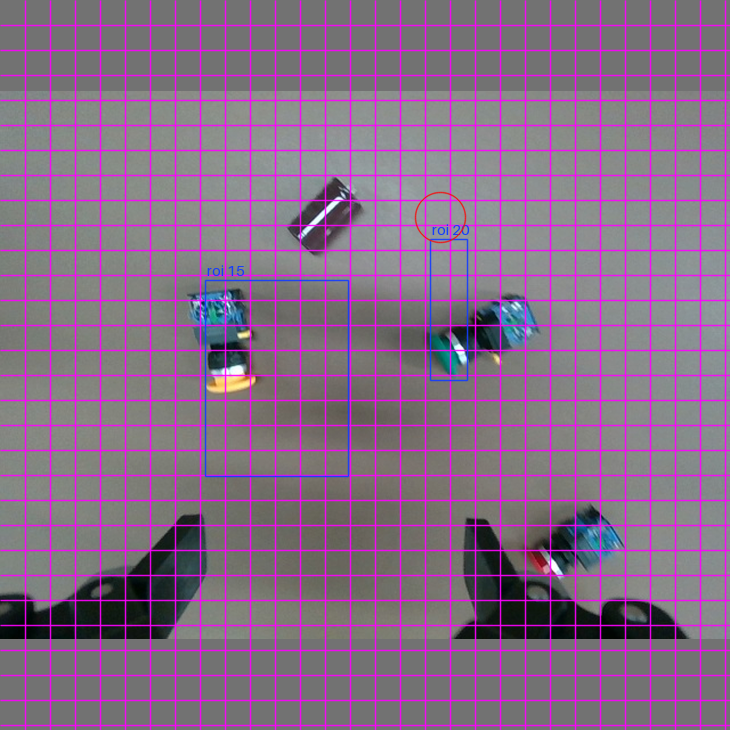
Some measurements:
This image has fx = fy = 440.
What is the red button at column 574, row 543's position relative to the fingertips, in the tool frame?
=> 19.8 centimetres right, then 12.5 centimetres down, then 21.4 centimetres forward
